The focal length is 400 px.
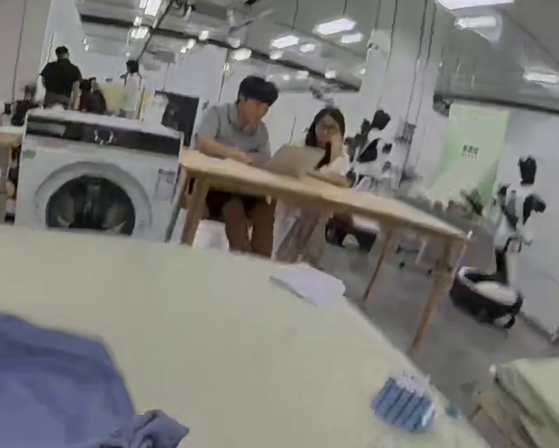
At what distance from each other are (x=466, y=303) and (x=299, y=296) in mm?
3189

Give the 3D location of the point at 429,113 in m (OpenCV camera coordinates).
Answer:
(2.688, -1.895, 6.769)

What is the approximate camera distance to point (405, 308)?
318.7 cm

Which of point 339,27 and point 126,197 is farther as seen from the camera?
point 339,27

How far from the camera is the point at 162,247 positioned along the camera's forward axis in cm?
100.9

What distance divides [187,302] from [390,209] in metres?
1.604

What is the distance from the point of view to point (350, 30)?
7505mm

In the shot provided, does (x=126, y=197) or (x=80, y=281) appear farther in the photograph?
(x=126, y=197)

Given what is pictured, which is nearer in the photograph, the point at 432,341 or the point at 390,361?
the point at 390,361

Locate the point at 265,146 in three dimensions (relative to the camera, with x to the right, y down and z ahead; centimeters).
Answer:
(-7.2, -47.2, 247.4)

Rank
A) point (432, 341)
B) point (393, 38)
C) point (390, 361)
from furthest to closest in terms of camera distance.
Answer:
point (393, 38) → point (432, 341) → point (390, 361)

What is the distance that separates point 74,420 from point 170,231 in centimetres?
123.4

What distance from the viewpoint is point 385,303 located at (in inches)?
122.52

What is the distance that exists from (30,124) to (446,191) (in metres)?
4.907

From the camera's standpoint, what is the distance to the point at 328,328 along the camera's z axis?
2.761ft

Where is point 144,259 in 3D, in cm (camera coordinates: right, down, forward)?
(-30.9, 8.0, 88.7)

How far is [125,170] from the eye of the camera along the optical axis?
137.6 cm

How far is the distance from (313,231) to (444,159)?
11.796ft

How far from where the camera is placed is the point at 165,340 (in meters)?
0.578

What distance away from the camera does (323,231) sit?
8.250 feet

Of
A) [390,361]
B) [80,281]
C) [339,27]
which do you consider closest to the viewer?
[80,281]

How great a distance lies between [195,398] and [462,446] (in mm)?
458

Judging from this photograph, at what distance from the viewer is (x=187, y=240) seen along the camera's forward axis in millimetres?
1620
